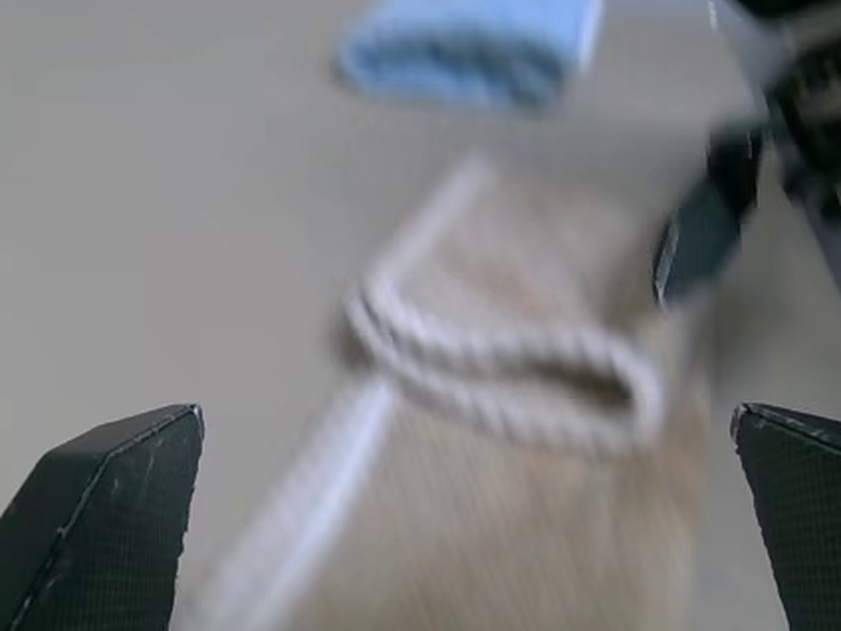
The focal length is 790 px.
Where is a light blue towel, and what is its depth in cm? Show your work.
Pixel: (465, 30)
Endpoints: (361, 21), (592, 43)
Size in the image = √((592 - 361)² + (43 - 21)²) = 232 px
Physical size ≈ 14.4 cm
Depth = focal length · physical size / size in the image = 790 · 14.4 / 232 = 49.0 cm
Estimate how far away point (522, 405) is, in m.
0.26
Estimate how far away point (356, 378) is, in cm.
27.0
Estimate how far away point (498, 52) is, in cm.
48.5
